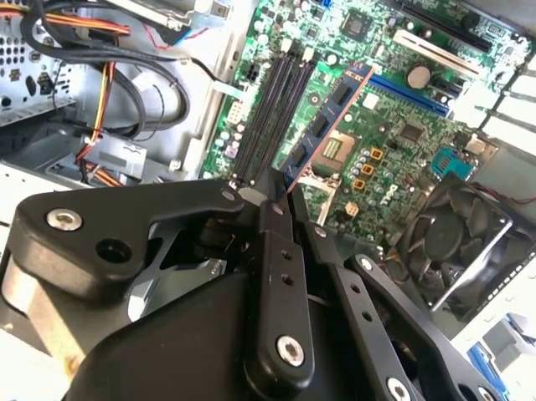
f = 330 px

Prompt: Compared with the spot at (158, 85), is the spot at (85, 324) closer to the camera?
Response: Yes.

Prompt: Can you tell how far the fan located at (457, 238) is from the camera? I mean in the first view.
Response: 10.3 inches.

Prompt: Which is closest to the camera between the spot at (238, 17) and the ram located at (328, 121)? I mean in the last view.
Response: The ram located at (328, 121).

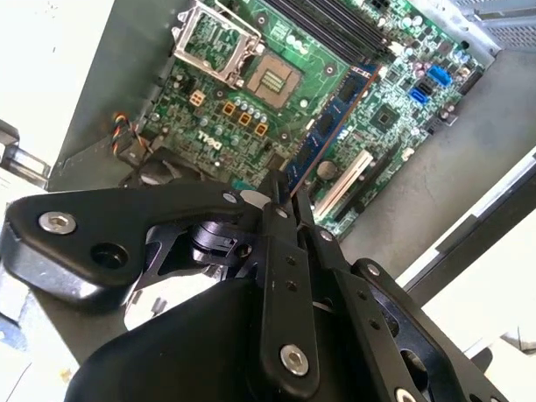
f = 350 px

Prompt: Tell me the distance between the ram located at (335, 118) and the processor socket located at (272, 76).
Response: 7.9 inches.

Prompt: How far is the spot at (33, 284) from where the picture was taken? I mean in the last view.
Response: 2.6 inches.

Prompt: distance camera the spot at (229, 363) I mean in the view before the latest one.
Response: 2.5 inches.

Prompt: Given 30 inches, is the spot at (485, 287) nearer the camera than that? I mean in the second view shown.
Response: Yes.

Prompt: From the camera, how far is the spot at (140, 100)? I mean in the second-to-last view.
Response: 12.4 inches.

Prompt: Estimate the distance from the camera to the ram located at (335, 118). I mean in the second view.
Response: 5.7 inches.

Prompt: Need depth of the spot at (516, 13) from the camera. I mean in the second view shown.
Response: 9.2 inches.

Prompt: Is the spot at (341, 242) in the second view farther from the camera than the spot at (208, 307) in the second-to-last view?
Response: Yes.

